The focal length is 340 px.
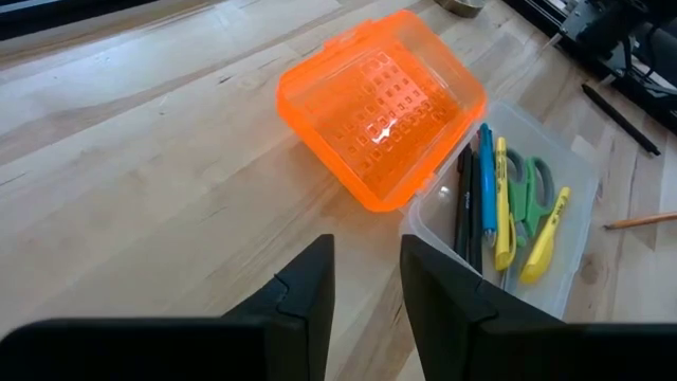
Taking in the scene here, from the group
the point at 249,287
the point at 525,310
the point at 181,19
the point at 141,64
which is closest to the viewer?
the point at 525,310

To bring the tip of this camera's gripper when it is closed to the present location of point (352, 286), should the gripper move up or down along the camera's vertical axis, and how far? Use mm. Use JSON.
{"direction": "down", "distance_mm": 46}

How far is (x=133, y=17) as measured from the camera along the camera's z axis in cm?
30.5

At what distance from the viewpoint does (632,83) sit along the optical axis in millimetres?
554

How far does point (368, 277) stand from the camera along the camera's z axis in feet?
0.830

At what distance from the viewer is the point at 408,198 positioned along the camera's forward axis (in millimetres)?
280

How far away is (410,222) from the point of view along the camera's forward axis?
28.2 centimetres

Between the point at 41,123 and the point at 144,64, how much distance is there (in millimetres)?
89

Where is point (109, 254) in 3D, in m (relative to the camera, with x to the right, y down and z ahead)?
(-0.140, 0.036, 0.205)

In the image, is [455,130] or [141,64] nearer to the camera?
[141,64]

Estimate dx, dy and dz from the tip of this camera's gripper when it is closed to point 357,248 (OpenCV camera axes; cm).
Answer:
(0.2, 2.2, 15.3)

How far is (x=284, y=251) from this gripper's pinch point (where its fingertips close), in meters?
0.143

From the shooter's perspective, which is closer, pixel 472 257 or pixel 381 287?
pixel 381 287

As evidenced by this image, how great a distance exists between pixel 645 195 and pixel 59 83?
633mm

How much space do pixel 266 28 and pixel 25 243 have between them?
0.915 feet

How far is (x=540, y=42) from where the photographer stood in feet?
1.849

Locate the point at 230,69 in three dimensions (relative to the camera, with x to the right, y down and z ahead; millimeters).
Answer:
(-101, -114, 311)

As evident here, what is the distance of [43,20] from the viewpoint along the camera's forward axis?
27.0 centimetres

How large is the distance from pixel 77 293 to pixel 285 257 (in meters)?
0.120

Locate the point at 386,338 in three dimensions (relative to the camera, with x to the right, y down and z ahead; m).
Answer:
(0.032, 0.099, 0.235)

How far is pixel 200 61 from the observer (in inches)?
11.98

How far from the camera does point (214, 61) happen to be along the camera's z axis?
0.309 meters

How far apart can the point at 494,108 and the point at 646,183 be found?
0.846 ft

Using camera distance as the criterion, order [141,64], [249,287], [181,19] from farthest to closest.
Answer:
[181,19] > [141,64] > [249,287]

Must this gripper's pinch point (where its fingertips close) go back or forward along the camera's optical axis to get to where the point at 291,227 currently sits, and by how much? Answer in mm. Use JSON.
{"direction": "forward", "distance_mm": 144}

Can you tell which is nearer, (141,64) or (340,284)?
(340,284)

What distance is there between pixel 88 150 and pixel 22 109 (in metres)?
0.053
